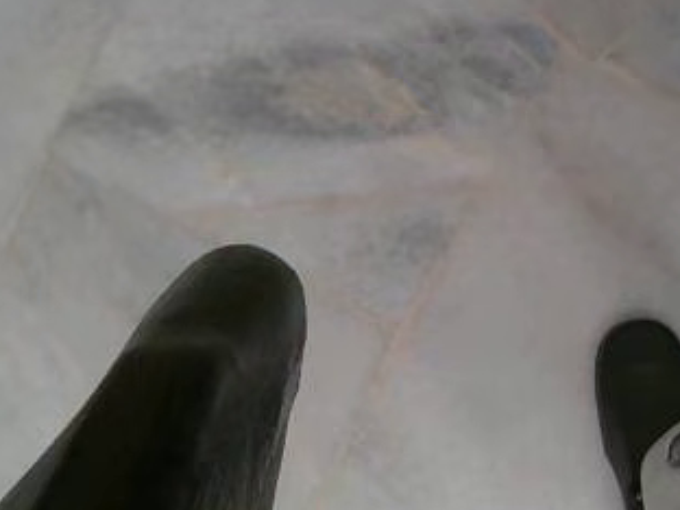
Estimate how far the spot at pixel (430, 44) lies from the spot at pixel (463, 112) in the physical scene. Give it in cm. -> 5.4 centimeters
Report the depth value at the spot at pixel (214, 44). Give it in cm. -> 67.2 centimeters
Can the camera see the marble floor right now? (Y/N) -> Y
